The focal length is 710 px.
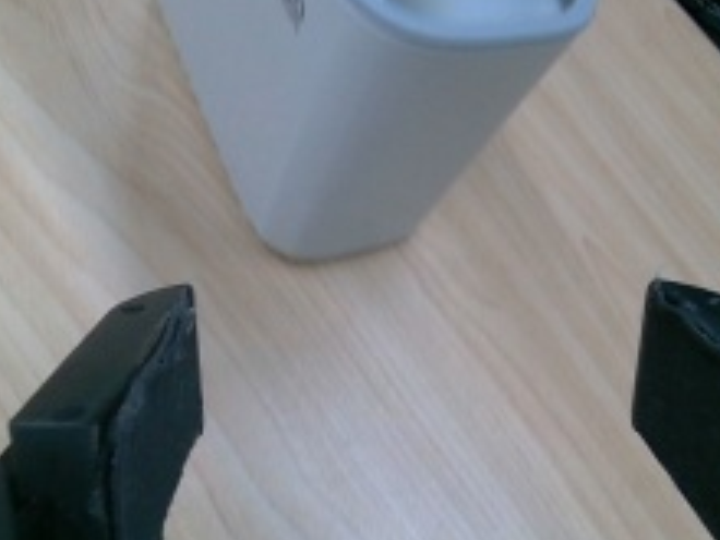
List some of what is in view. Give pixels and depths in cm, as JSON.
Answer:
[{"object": "holder", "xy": [358, 67], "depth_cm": 16.6}]

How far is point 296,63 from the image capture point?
0.181 m

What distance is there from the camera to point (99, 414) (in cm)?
6.6

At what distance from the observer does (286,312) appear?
24.0 centimetres

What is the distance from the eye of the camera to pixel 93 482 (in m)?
0.064

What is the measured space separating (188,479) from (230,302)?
0.193 feet

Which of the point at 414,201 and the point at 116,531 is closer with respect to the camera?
the point at 116,531

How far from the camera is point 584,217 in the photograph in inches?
12.28

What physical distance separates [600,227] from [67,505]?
0.284m

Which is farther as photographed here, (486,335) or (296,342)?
(486,335)

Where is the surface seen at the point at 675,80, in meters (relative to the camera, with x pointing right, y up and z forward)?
(0.172, 0.103, 0.387)

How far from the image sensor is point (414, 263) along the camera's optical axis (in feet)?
0.879

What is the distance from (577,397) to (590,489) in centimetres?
3.4

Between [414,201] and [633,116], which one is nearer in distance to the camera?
[414,201]

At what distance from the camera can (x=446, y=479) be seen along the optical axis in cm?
23.2

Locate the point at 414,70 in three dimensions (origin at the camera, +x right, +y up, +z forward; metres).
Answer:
(0.013, 0.046, 0.165)

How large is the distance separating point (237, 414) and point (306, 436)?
23mm

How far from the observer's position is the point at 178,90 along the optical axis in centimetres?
26.8
